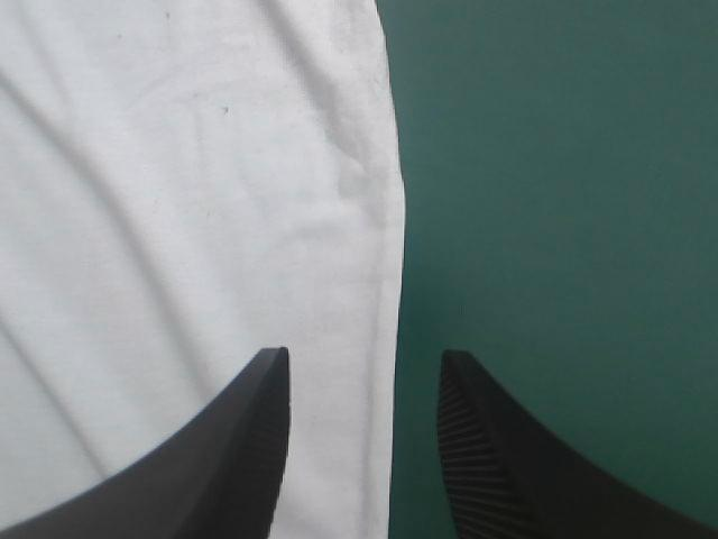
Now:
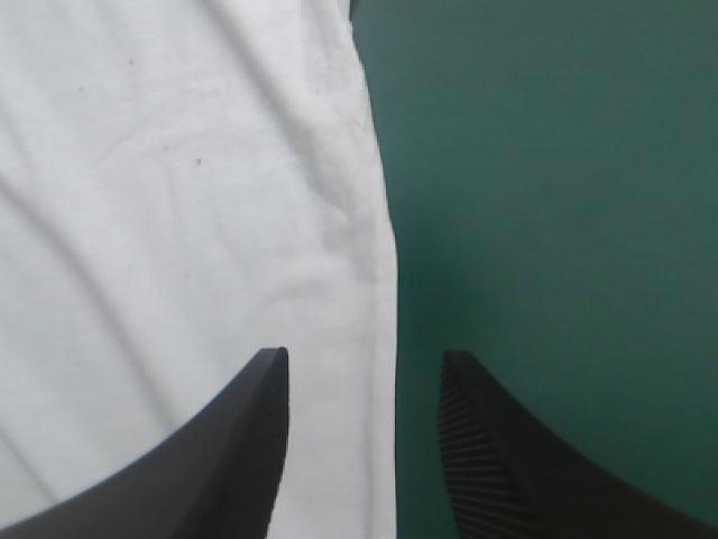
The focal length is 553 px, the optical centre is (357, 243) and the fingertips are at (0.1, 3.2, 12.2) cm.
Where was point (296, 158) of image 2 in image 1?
[317, 112]
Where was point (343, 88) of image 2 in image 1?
[365, 49]
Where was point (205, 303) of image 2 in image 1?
[226, 239]
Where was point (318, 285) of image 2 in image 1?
[331, 228]
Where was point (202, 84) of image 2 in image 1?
[233, 39]
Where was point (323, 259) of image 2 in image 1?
[337, 205]
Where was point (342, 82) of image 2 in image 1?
[365, 43]
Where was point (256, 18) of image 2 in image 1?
out of view
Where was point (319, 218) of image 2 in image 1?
[335, 167]
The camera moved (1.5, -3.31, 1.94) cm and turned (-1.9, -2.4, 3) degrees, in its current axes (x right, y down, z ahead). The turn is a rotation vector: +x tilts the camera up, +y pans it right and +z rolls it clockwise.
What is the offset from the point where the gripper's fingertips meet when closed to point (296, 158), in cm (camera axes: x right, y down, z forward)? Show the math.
Same point in image 1: (317, 112)
Lens distortion: small
Corrected for the turn = (317, 112) rotated by (1.9, 2.4, -3) degrees = (333, 95)
Disparity in y = 95 − 158 = -63 px
Pixels from centre = 95 − 243 = -148 px
Depth = (focal length × move down − pixels from centre × move ahead) / disparity = (553 × (-3.31) − (-148) × 1.94) / (-63) = (-1830.43 − (-287.12)) / (-63) = -1543.31 / (-63) = 24.5 cm
Right of the camera = (x − centre x) × depth / focal length = (296 − 357) × 24.5 / 553 = -2.7 cm
Down from the camera = (y − centre y) × depth / focal length = (158 − 243) × 24.5 / 553 = -3.8 cm
From the fingertips = (right, down, depth) − fingertips = (-2.7, -3.8, 24.5) − (0.1, 3.2, 12.2) = (-2.8, -7.0, 12.3) cm
Would closing now pinch that exact spot? no
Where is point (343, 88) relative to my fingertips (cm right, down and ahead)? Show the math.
Same point in image 1: (365, 49)
Lens distortion: small
Corrected for the turn = (365, 49) rotated by (1.9, 2.4, -3) degrees = (378, 27)
Disparity in y = 27 − 88 = -61 px
Pixels from centre = 27 − 243 = -216 px
Depth = (focal length × move down − pixels from centre × move ahead) / disparity = (553 × (-3.31) − (-216) × 1.94) / (-61) = (-1830.43 − (-419.04)) / (-61) = -1411.39 / (-61) = 23.1 cm
Right of the camera = (x − centre x) × depth / focal length = (343 − 357) × 23.1 / 553 = -0.6 cm
Down from the camera = (y − centre y) × depth / focal length = (88 − 243) × 23.1 / 553 = -6.5 cm
From the fingertips = (right, down, depth) − fingertips = (-0.6, -6.5, 23.1) − (0.1, 3.2, 12.2) = (-0.7, -9.7, 10.9) cm
Would closing now pinch that exact spot? no
